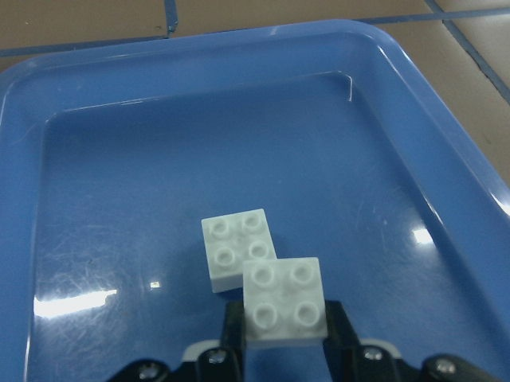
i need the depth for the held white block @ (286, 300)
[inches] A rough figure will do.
Depth: 6 inches.
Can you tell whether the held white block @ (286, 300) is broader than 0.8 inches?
yes
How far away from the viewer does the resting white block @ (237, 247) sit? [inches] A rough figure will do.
Estimated at 7 inches.
